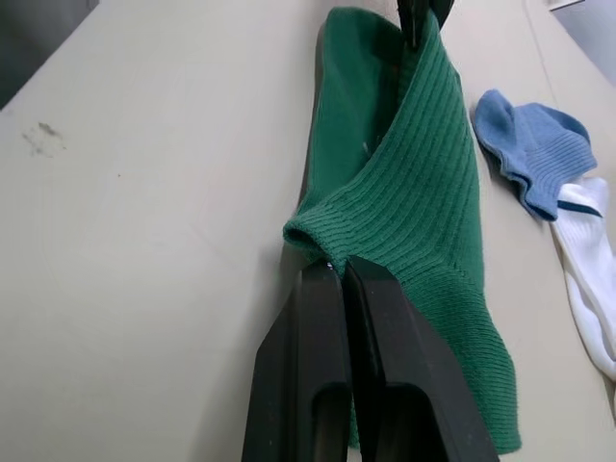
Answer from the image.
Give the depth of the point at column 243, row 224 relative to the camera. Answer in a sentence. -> The point at column 243, row 224 has a depth from the camera of 4.3 inches.
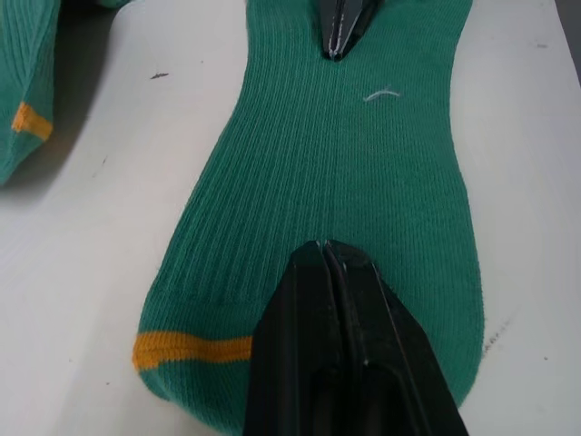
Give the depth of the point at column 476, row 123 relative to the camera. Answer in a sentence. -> The point at column 476, row 123 has a depth from the camera of 4.8 inches.
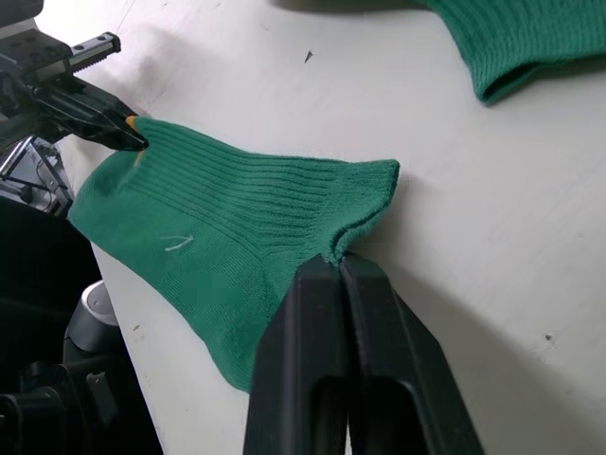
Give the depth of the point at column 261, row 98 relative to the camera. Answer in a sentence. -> The point at column 261, row 98 has a depth from the camera of 6.9 inches.
